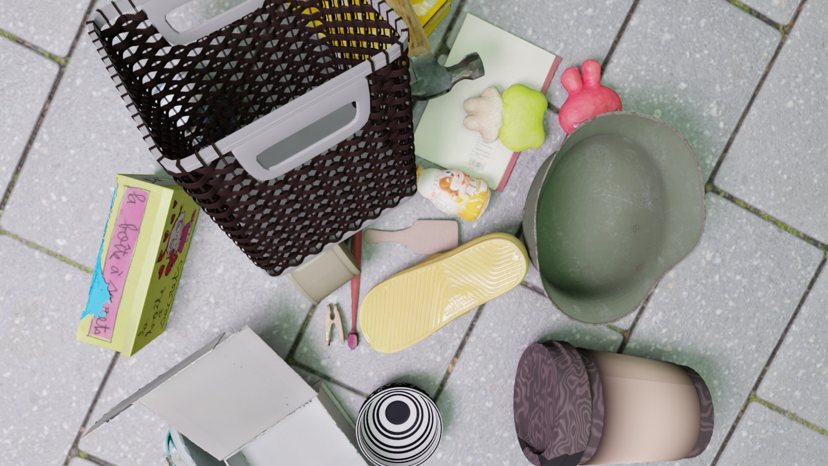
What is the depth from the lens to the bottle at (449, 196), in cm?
82.3
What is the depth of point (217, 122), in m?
0.791
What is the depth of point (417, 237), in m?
0.846
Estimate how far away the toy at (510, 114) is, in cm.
81.7
